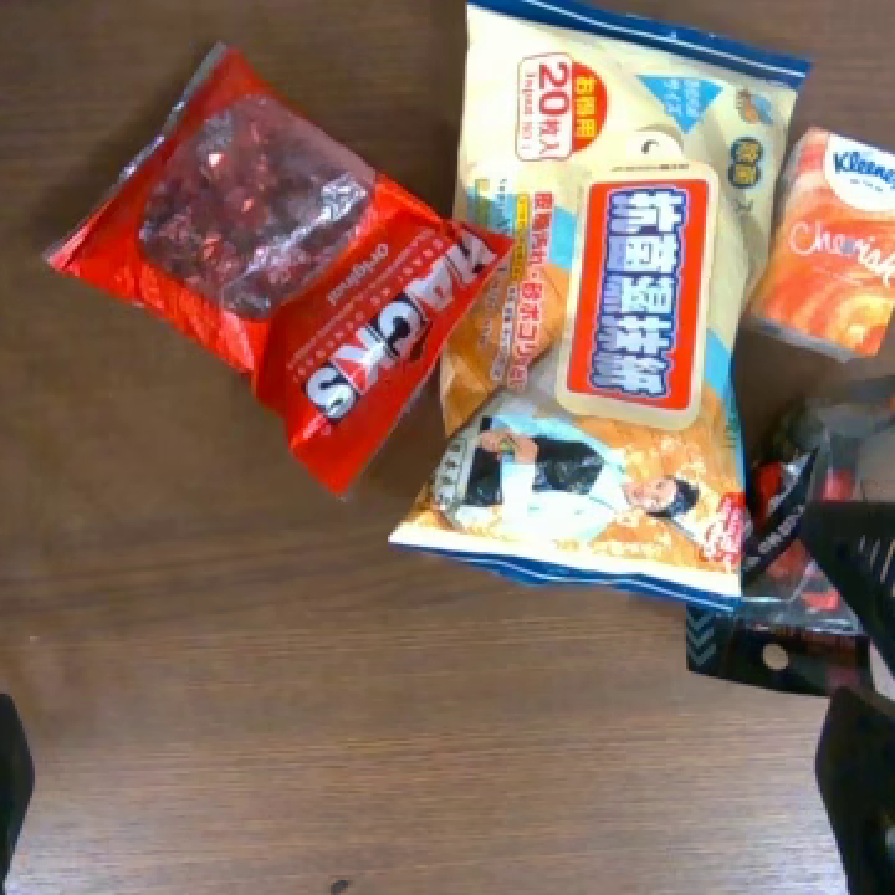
Prompt: If I put my fingers on the left side of the orange tissue pack at [846, 234], from the camera's view, are they between the orange tissue pack at [846, 234] and the yellow wipes pack at [612, 314]?
Response: yes

Prompt: If the yellow wipes pack at [612, 314] started tipping sideways toward the orange tissue pack at [846, 234], which side of the yellow wipes pack at [612, 314], left or right as the camera sees it, would need a brace?
Response: right

